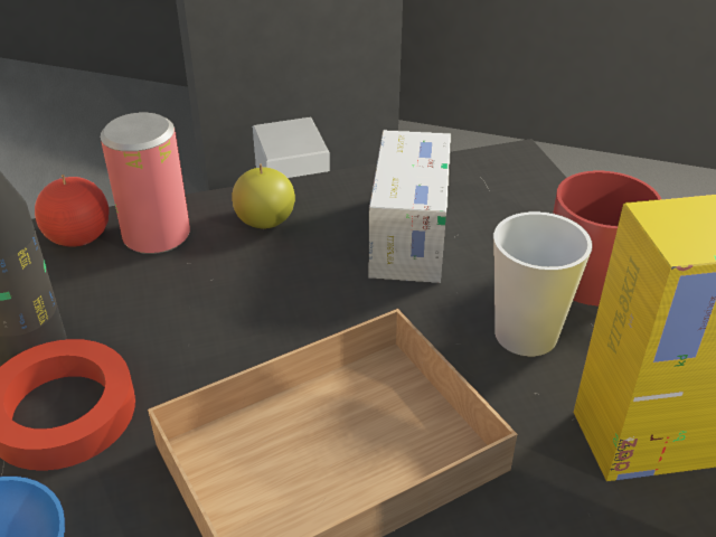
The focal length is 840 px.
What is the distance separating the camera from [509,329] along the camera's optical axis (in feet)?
2.250

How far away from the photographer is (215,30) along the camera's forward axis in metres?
2.194

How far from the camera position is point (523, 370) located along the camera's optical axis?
2.248ft

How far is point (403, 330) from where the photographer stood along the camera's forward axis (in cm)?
68.3

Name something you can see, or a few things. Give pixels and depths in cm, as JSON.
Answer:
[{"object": "can", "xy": [145, 181], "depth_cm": 74.9}, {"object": "cup", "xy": [533, 288], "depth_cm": 64.2}, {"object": "tray", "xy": [332, 439], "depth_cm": 62.5}]

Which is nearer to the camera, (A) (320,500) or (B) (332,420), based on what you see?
(A) (320,500)

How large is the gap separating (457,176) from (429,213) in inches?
7.92

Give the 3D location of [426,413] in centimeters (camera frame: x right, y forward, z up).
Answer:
(5.3, 64.5, -11.1)

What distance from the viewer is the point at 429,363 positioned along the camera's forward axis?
0.662 m

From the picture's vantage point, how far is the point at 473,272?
0.783 metres

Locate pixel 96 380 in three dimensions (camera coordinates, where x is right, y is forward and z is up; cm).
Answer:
(-21.2, 67.4, -9.1)

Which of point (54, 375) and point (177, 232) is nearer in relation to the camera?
point (54, 375)

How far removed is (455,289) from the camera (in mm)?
765

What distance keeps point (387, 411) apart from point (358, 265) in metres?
0.184

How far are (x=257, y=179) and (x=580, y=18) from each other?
1.985m

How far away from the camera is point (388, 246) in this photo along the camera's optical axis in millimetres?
751

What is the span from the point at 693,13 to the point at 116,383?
2.255m

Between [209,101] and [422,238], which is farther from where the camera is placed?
[209,101]
